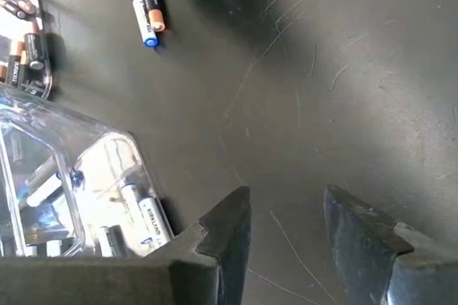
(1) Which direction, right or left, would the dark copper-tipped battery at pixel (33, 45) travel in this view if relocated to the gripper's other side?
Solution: Right
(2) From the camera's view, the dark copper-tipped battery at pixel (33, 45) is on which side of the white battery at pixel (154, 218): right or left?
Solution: Left
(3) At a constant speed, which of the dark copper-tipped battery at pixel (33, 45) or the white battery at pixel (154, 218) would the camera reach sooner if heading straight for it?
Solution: The white battery
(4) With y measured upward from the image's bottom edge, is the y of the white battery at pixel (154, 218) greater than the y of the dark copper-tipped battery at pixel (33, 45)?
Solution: No
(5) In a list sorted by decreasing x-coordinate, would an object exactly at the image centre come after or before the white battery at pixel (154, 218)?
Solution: Before
